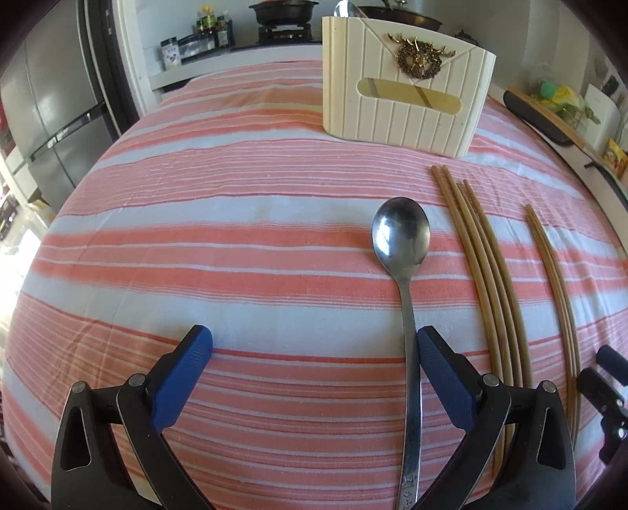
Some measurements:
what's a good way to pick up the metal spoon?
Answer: pinch it by the handle
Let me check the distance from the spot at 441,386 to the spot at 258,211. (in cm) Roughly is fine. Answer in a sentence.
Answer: That's roughly 14 cm.
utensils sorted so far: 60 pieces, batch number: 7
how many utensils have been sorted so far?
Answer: 60 pieces
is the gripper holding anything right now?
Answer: no, its jaws are open and empty
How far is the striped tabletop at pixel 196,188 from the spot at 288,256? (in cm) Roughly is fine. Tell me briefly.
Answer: Somewhere around 11 cm.
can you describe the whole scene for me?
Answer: it's a kitchen with a table covered in a red and white striped cloth. a metal spoon, some thin wooden sticks and a cream holder with a gold ornament are on it. behind it there's a fridge, a stove with pans and some counter clutter.
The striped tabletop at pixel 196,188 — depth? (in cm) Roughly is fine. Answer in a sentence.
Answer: That's 17 cm.
